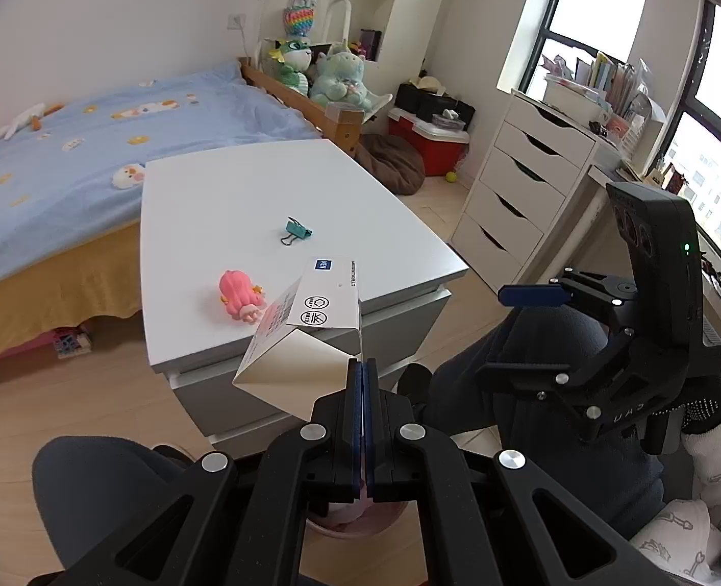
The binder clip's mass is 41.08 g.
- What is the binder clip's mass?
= It is 41.08 g.
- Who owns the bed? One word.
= Unknown
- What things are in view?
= There is a bed, a white cabinet with a binder clip, a pink toy and a carton, plus plush toys, a drawer unit, a red box and black grippers.
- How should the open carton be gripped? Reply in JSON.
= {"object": "open carton", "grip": "close gently on a side or flap", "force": "light", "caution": "avoid crushing the thin card"}
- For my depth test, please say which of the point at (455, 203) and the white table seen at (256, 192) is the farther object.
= point at (455, 203)
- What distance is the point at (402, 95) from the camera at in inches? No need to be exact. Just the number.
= 62
